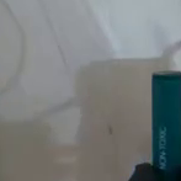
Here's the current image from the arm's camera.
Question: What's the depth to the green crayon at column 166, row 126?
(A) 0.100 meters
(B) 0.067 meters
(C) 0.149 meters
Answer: (A)

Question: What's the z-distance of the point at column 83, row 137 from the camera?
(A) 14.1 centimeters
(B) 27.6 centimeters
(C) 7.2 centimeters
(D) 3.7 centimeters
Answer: (A)

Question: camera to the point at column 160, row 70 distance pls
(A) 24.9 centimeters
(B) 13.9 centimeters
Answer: (B)

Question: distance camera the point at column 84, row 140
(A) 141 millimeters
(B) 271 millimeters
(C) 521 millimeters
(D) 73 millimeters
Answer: (A)

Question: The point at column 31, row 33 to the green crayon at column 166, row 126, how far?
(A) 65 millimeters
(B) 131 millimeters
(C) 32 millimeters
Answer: (A)

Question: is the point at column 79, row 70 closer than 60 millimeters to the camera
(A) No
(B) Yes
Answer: (A)

